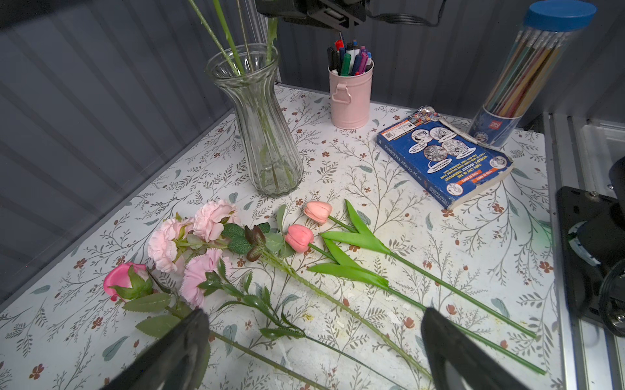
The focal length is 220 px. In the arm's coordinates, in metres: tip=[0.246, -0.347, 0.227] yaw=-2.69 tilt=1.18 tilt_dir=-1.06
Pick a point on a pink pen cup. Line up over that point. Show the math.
Pink pen cup: pixel (350, 88)
Where the gripper would land: (336, 365)
Gap right in the picture ≈ 0.063 m
Gap up in the picture ≈ 0.411 m
Picture right, in the arm's axes = (cos(yaw), sin(yaw)) = (cos(-2.69), sin(-2.69)) = (-0.900, -0.436)
Picture up, in the arm's axes = (-sin(yaw), cos(yaw)) = (0.436, -0.900)
Move = gap right · picture right + gap up · picture up = 0.063 · (-0.900, -0.436) + 0.411 · (0.436, -0.900) = (0.122, -0.397) m
New position = tip + move = (0.246, -0.347) + (0.122, -0.397) = (0.368, -0.744) m
Length of the move = √(0.122² + (-0.397)²) = 0.415 m
Lined up to begin with (within 0.02 m)? 0.415 ≥ 0.02, so no
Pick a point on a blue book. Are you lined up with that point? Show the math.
Blue book: pixel (452, 164)
Where the gripper would land: (336, 365)
Gap right in the picture ≈ 0.222 m
Gap up in the picture ≈ 0.260 m
Picture right, in the arm's axes = (cos(yaw), sin(yaw)) = (cos(-2.69), sin(-2.69)) = (-0.900, -0.436)
Picture up, in the arm's axes = (-sin(yaw), cos(yaw)) = (0.436, -0.900)
Move = gap right · picture right + gap up · picture up = 0.222 · (-0.900, -0.436) + 0.260 · (0.436, -0.900) = (-0.086, -0.331) m
New position = tip + move = (0.246, -0.347) + (-0.086, -0.331) = (0.160, -0.678) m
Length of the move = √((-0.086)² + (-0.331)²) = 0.342 m
Lined up (within 0.02 m)? 0.342 ≥ 0.02, so no
